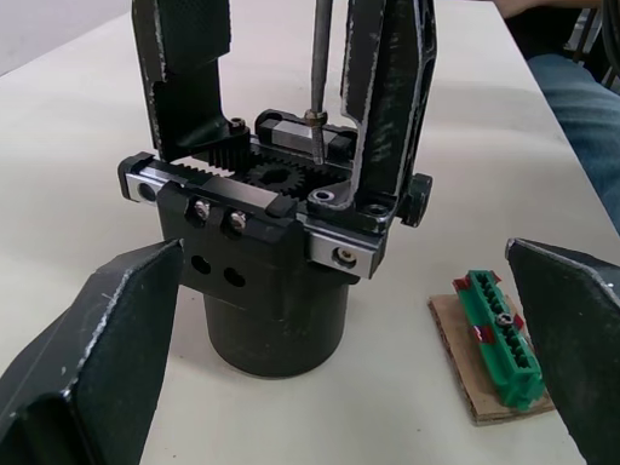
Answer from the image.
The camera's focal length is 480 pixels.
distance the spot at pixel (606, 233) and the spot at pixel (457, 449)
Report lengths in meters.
0.133 m

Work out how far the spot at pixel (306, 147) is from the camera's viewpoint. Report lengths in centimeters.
14.0 cm

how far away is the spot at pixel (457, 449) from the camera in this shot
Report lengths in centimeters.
13.0 cm

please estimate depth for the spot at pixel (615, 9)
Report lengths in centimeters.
28.4 cm

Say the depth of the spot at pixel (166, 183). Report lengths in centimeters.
11.8 cm

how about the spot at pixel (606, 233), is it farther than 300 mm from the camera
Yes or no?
no

